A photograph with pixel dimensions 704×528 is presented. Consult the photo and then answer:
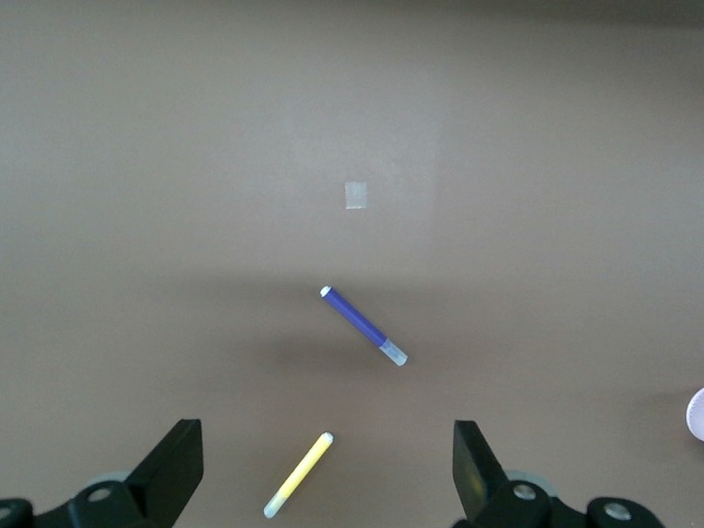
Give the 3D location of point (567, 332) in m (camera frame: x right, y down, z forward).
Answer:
(0.262, 0.079, 0.525)

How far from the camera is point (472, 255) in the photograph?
50.9 centimetres

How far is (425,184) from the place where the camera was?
0.497 metres

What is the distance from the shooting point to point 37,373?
0.510 m

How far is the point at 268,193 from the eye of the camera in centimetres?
49.2

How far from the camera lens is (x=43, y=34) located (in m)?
0.462

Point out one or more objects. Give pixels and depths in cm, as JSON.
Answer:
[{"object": "purple pen", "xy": [363, 325], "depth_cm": 50.9}, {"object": "yellow pen", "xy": [298, 475], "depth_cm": 52.7}]

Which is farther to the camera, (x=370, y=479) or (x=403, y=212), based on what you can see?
(x=370, y=479)

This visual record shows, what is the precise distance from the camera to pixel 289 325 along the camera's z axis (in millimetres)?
513

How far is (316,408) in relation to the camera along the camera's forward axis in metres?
0.527

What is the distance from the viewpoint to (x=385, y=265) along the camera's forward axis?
50.7cm

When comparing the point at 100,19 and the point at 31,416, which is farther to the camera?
the point at 31,416

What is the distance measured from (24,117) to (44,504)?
1.541 feet

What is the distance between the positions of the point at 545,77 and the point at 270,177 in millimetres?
336

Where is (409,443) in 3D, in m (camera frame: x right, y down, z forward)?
(0.069, 0.221, 0.537)

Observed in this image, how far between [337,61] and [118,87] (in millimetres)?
246

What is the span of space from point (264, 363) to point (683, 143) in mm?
564
